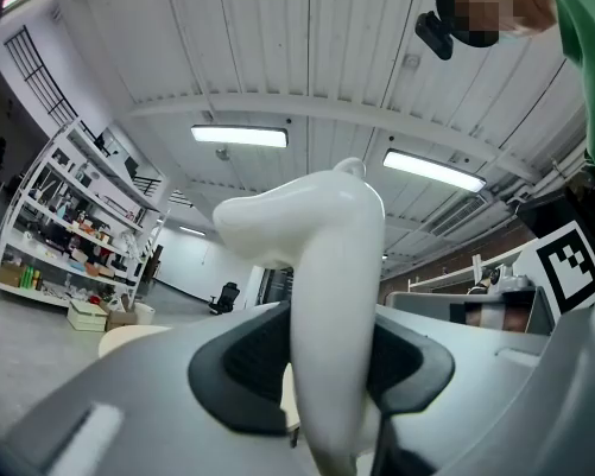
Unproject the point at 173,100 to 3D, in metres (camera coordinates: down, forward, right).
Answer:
(-1.594, 1.573, -1.549)

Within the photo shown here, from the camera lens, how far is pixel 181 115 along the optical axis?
6.182 ft

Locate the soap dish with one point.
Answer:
(321, 260)

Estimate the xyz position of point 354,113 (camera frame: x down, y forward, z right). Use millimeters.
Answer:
(-1099, 1298, 491)

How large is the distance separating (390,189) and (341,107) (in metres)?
1.487

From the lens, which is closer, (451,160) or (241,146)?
(451,160)

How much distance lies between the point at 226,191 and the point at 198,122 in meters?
1.499

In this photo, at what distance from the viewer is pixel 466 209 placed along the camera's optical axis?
6.332 feet

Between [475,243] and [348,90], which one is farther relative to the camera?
[475,243]

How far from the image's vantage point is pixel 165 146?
2555mm

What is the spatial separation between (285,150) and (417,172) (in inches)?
63.06

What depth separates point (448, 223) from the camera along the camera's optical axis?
2359 mm

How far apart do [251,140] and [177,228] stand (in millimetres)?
5605

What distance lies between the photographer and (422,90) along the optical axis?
1002 mm

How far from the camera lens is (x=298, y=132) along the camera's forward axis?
183.1cm

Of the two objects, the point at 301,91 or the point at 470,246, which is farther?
the point at 470,246

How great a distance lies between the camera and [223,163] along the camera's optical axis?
270.1 cm

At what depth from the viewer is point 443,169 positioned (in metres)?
1.295
